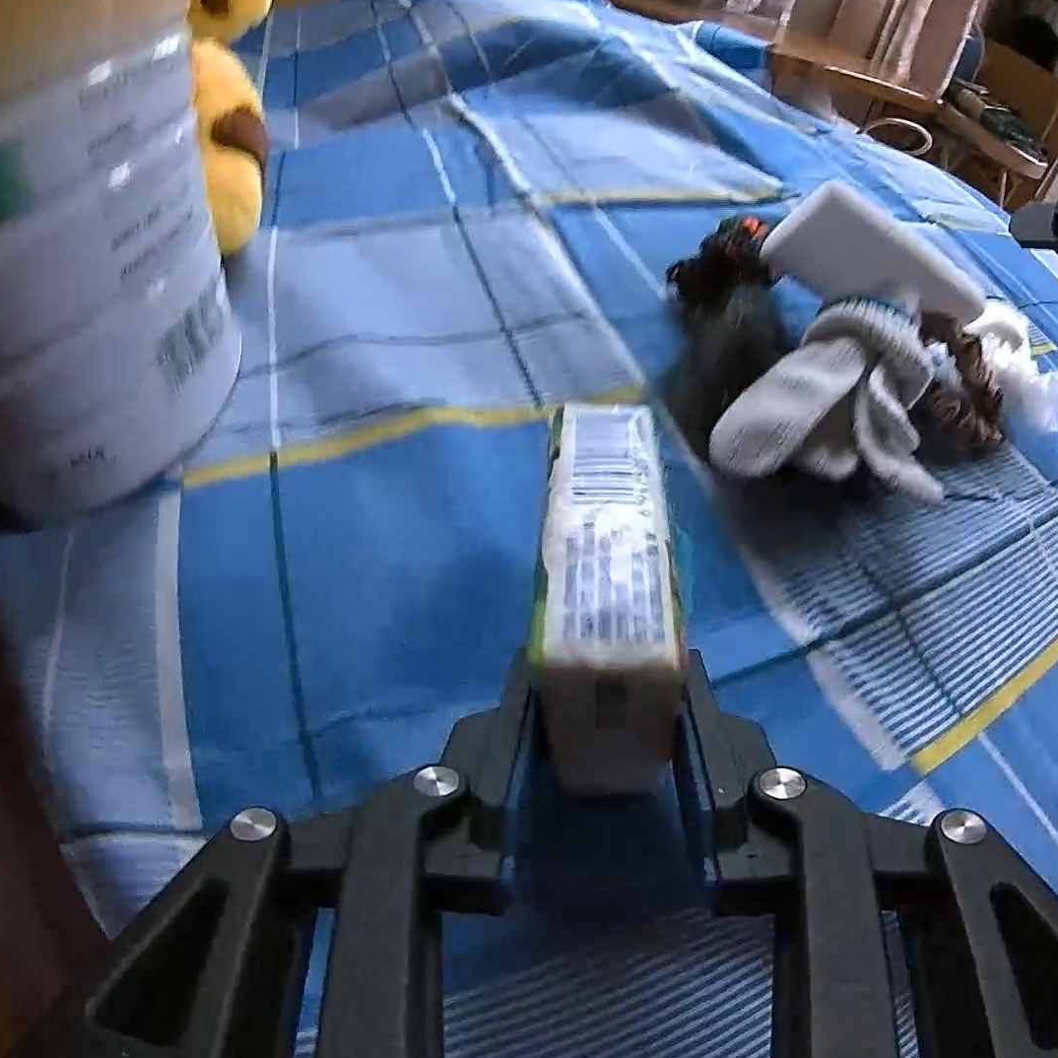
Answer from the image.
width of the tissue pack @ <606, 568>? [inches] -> It's about 0.9 in across.
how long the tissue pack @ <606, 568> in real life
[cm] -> Estimated 8.1 cm.
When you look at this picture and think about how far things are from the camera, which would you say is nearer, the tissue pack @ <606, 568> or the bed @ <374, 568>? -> The tissue pack is closer.
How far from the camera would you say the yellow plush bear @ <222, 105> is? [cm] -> Maybe 18.5 cm.
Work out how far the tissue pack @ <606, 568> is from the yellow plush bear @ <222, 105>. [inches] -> It's about 10.6 in.
